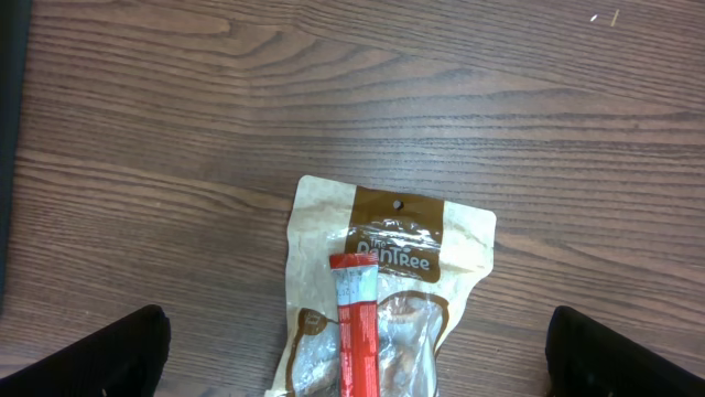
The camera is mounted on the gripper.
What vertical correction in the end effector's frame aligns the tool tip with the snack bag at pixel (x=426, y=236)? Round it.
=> It's 7cm down.
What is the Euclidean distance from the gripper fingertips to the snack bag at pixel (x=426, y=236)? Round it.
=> About 18cm straight-line.
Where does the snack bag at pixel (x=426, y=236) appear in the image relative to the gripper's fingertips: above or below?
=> The snack bag at pixel (x=426, y=236) appears above the gripper's fingertips in the image.
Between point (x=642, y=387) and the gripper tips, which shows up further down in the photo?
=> Point (x=642, y=387) is further down in the photo.
